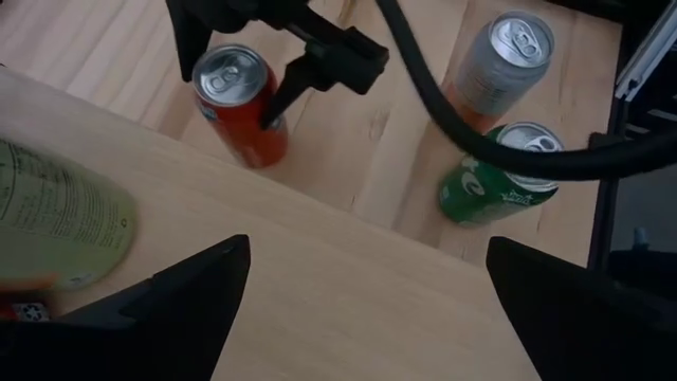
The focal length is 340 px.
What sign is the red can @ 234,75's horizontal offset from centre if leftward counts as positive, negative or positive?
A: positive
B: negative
A
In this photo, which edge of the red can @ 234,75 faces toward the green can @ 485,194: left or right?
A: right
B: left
A
